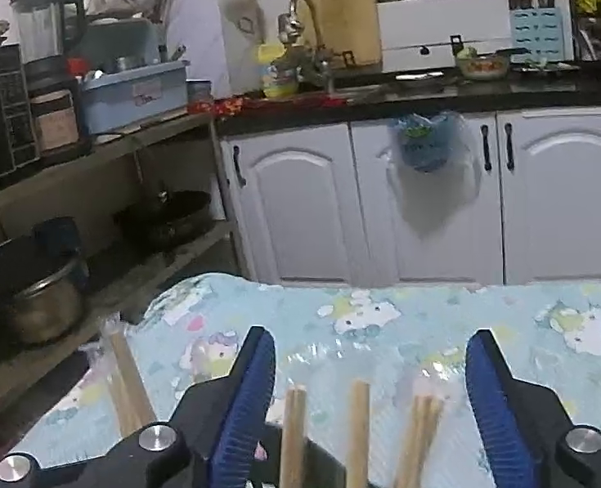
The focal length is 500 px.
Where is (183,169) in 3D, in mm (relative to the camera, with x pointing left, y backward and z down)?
(391, -1625, -241)

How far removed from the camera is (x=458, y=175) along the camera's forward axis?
4.314 feet

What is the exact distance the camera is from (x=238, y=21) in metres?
1.789

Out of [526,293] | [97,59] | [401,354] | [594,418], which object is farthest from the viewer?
[97,59]

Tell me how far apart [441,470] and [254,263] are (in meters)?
1.351

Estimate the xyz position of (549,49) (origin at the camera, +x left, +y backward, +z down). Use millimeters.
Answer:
(-851, -1498, -679)

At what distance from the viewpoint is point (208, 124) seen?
150.2cm

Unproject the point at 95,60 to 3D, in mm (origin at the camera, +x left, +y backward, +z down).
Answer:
(600, -1283, -507)

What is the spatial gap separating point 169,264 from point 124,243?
283 millimetres

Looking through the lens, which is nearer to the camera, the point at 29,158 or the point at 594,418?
the point at 594,418

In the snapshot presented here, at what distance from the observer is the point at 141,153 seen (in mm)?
1668

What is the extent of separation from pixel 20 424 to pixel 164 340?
0.557m

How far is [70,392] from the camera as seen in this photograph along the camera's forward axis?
1.871 ft

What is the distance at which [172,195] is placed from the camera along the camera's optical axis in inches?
63.57

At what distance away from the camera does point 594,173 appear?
1153 mm

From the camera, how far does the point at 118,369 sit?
0.881 feet

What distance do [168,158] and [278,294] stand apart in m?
1.053

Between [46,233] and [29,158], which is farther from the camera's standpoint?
[46,233]

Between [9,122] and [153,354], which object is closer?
[153,354]

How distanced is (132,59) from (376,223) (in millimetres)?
863

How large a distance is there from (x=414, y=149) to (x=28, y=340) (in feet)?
3.450

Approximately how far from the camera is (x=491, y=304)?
580 millimetres

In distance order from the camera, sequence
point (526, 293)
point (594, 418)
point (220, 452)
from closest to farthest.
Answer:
point (220, 452)
point (594, 418)
point (526, 293)
